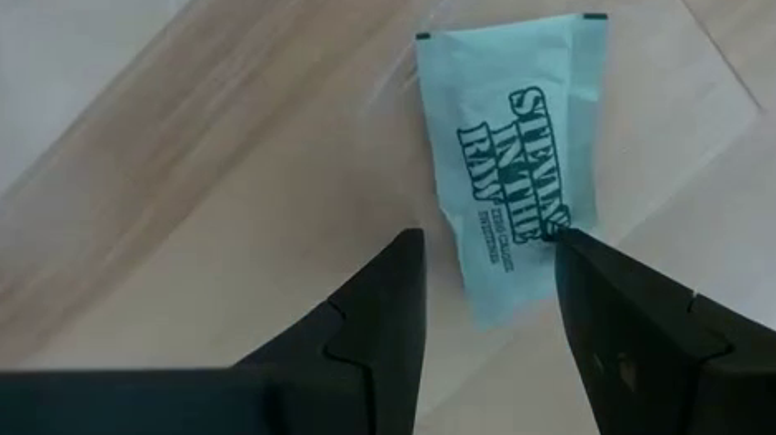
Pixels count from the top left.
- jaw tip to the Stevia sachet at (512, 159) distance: 2 cm
